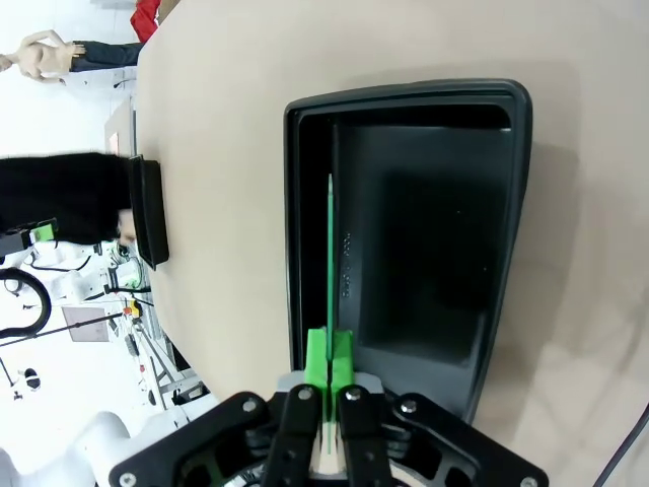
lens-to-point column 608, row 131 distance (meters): 0.10
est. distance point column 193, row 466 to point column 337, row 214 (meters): 0.17
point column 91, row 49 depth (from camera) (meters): 2.01
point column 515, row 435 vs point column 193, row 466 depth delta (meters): 0.08
